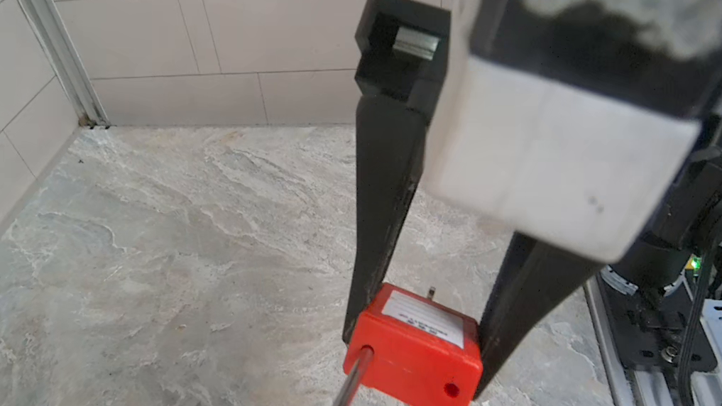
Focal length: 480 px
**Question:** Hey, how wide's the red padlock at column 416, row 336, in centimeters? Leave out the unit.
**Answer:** 3.9

